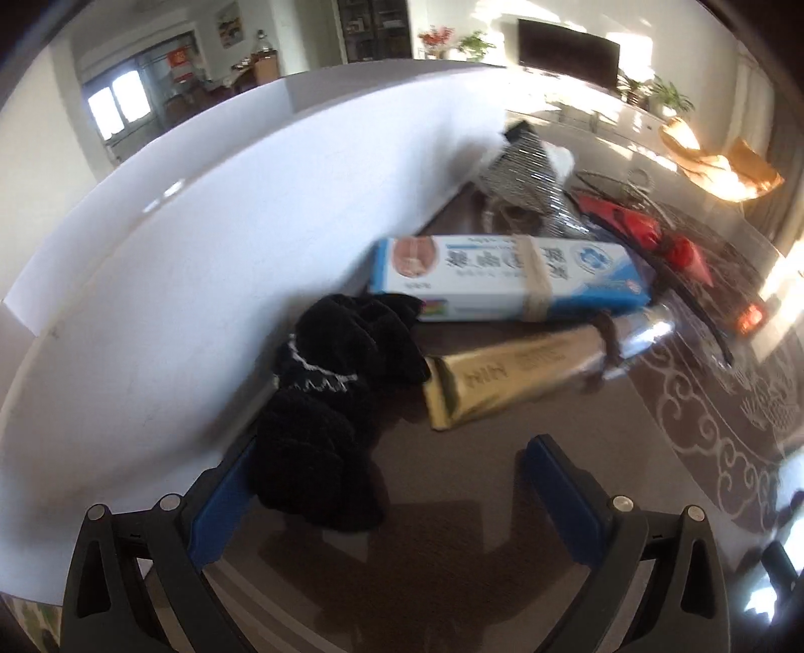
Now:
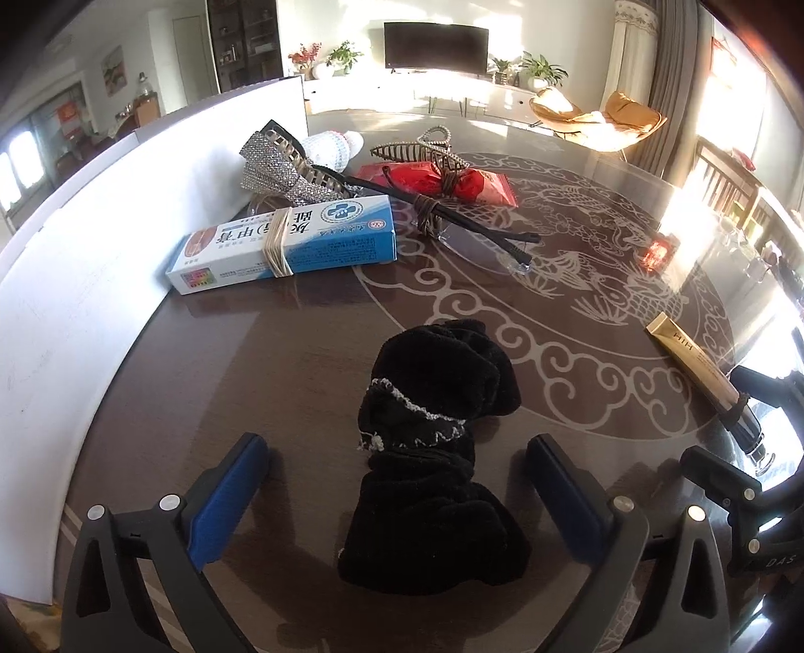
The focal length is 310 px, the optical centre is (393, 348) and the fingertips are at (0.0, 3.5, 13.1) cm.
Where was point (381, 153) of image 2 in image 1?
[587, 181]
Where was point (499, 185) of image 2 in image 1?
[699, 260]
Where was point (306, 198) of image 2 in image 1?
[550, 228]
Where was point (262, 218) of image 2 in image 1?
[501, 242]
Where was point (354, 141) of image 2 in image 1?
[568, 161]
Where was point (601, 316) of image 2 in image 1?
[754, 418]
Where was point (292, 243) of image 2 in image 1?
[561, 292]
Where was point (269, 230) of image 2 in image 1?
[525, 265]
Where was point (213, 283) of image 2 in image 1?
[442, 316]
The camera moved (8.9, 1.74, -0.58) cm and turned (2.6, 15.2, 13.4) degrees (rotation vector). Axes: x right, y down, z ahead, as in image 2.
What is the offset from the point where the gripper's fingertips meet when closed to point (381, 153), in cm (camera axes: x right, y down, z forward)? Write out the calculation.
In image 1: (587, 181)
Lens distortion: too large to triangulate
Estimated depth ≈ 26.4 cm
Right of the camera ≈ -1.2 cm
Down from the camera ≈ -19.3 cm
From the fingertips = (right, down, depth) - fingertips = (-1.2, -19.3, 26.4) - (0.0, 3.5, 13.1) = (-1.2, -22.8, 13.3) cm
Would the fingertips close on that exact spot? no
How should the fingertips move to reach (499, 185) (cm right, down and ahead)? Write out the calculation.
In image 1: (699, 260)
Lens distortion: too large to triangulate
Estimated depth ≈ 20.0 cm
Right of the camera ≈ 7.9 cm
Down from the camera ≈ -12.2 cm
From the fingertips = (right, down, depth) - fingertips = (7.9, -12.2, 20.0) - (0.0, 3.5, 13.1) = (7.9, -15.7, 6.9) cm
Would the fingertips close on that exact spot? no
